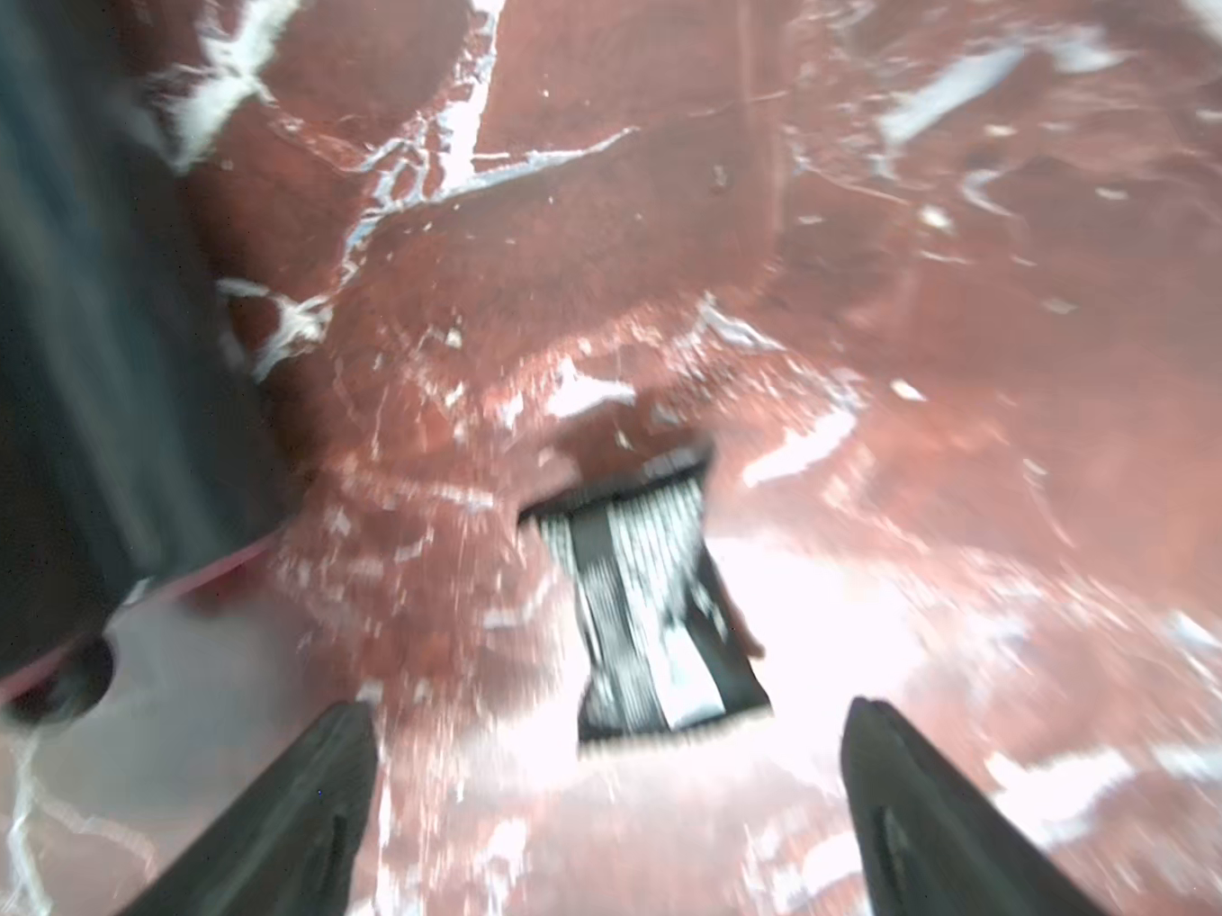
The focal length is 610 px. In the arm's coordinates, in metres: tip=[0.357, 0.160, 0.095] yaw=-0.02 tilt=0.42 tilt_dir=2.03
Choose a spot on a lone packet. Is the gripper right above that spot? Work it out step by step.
Lone packet: pixel (642, 613)
Spot straight below the gripper: (652, 592)
Offset right in the picture ≈ -0.002 m
Offset up in the picture ≈ -0.005 m
Picture right, in the arm's axes = (cos(yaw), sin(yaw)) = (cos(-0.02), sin(-0.02)) = (1.000, -0.020)
Picture up, in the arm's axes = (-sin(yaw), cos(yaw)) = (0.020, 1.000)
Move = offset right * picture right + offset up * picture up = -0.002 * (1.000, -0.020) + (-0.005) * (0.020, 1.000) = (-0.002, -0.005) m
Target = tip + move = (0.357, 0.160) + (-0.002, -0.005) = (0.355, 0.155) m
Distance to move = sqrt((-0.002)^2 + (-0.005)^2) = 0.005 m
Lined up (within 0.02 m)? 0.005 < 0.02, so yes
